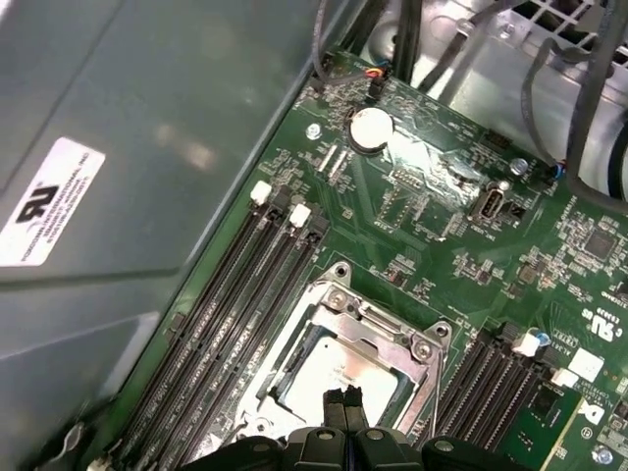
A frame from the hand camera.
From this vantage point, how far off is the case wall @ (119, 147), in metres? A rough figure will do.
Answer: 0.09
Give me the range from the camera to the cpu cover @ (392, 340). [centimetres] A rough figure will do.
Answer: 18
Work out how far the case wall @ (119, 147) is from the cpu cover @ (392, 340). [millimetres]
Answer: 138
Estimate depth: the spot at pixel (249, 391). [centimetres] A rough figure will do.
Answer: 19
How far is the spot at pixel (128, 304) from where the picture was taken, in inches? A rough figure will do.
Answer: 6
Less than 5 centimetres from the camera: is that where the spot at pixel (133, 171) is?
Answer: no
